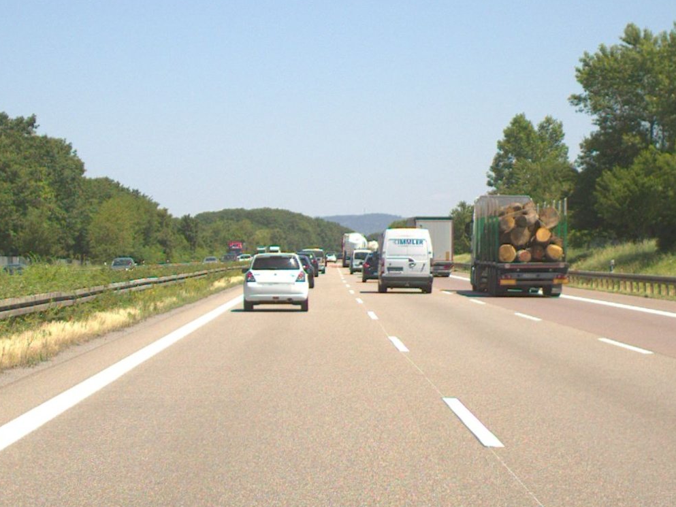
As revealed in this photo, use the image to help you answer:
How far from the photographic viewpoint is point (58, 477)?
15651mm

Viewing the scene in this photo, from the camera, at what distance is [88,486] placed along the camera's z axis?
15.0m

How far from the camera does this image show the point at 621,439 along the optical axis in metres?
19.0

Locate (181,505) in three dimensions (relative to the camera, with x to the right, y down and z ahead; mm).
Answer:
(-937, 1497, 13924)

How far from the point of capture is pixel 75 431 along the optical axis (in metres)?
19.3

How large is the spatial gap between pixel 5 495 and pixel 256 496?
156cm

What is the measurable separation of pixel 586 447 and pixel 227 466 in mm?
3372

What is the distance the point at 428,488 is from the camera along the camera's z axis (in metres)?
14.9

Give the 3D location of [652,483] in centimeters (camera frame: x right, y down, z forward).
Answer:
(208, 151, 1545)

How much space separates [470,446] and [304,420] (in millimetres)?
2670

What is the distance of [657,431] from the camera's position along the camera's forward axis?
65.7ft

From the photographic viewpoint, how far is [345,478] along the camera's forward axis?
1562 centimetres

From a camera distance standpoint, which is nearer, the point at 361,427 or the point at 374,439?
the point at 374,439

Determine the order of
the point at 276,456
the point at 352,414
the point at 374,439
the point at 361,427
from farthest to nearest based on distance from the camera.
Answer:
the point at 352,414 → the point at 361,427 → the point at 374,439 → the point at 276,456

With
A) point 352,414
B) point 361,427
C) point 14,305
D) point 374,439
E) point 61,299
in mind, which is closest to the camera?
point 374,439

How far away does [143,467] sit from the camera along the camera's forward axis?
16.4 metres

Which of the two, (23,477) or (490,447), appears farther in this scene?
(490,447)

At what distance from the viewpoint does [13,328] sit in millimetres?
35043

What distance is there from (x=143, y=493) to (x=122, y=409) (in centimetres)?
785

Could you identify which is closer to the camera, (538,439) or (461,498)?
(461,498)

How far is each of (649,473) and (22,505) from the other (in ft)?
15.1

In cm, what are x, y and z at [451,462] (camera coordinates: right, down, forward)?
(81, 149, 1672)

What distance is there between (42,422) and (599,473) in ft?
19.5
